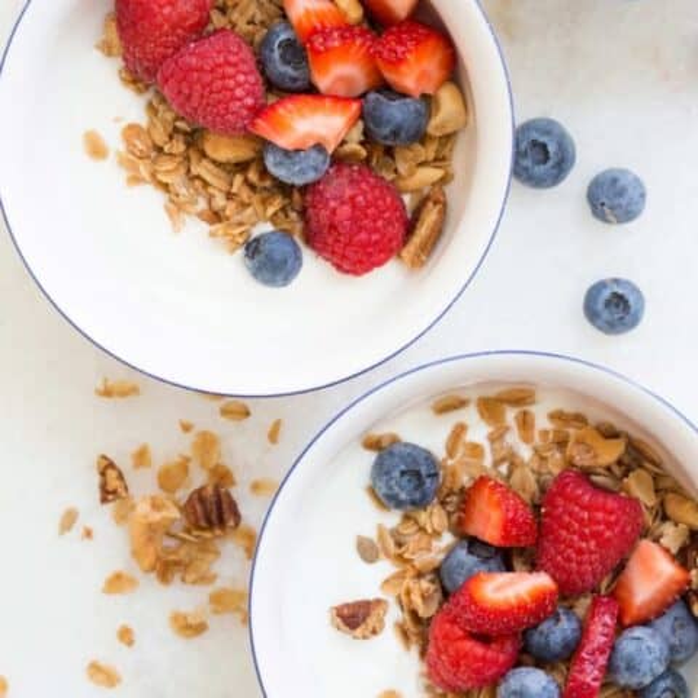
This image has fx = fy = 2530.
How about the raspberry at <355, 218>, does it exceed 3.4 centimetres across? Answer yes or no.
No
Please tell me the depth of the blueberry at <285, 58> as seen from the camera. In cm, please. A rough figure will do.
56
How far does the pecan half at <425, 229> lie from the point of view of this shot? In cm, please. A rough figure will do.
57
